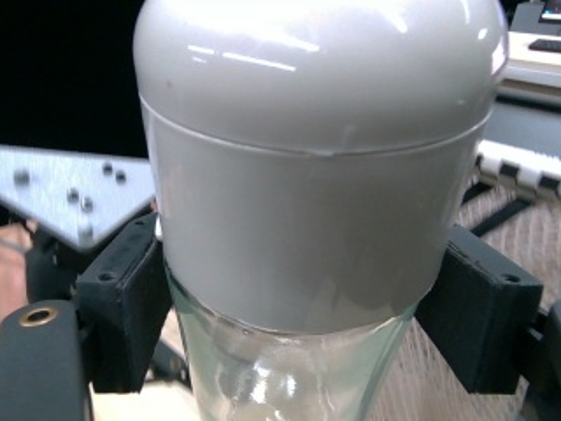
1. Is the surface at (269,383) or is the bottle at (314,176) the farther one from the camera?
the surface at (269,383)
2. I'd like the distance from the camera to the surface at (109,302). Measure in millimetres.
67 mm
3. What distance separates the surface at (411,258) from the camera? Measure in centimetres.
6.5 cm
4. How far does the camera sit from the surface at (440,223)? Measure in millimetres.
66 mm
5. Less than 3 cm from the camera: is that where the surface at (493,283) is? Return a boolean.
false
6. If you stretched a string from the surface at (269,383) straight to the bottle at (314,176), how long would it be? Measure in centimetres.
5.1 cm
